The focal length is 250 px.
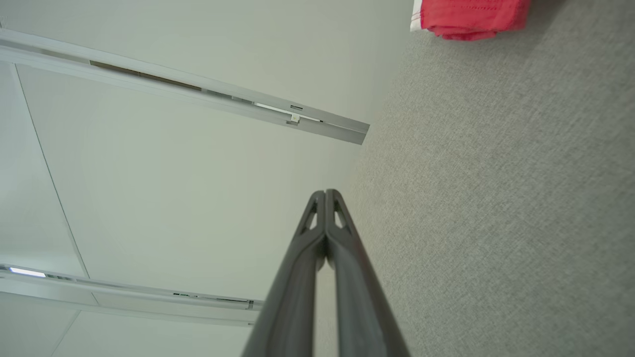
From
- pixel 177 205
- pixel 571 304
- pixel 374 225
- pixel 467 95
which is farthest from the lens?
pixel 177 205

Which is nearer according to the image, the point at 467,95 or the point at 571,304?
the point at 571,304

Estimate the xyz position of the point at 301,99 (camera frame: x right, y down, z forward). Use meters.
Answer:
(-0.045, -0.226, 0.705)

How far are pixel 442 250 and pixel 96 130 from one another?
96.2cm

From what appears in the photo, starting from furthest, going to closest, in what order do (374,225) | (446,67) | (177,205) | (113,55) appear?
(177,205)
(113,55)
(374,225)
(446,67)

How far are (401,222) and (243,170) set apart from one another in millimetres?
678

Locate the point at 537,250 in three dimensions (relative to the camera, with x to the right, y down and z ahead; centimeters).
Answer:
(12.5, 4.1, 13.5)

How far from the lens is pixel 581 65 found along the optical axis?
0.421 ft

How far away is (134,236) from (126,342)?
1.721 feet

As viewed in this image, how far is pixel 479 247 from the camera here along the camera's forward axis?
16.9 cm

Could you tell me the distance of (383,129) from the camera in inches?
14.24

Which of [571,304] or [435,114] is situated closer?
[571,304]

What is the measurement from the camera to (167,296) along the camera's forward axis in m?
1.203

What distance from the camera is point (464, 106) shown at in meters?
0.207

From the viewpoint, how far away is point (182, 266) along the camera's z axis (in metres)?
1.107

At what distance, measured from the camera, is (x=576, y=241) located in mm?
119

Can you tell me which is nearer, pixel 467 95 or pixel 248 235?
pixel 467 95

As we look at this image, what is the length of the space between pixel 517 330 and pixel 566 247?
57 millimetres

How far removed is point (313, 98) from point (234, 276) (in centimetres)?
91.9

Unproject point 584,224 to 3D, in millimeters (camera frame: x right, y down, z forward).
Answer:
(134, 23, 117)

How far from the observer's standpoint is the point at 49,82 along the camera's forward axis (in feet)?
2.097

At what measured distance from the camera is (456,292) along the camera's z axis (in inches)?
7.09

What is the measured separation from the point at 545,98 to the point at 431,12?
11.6 centimetres
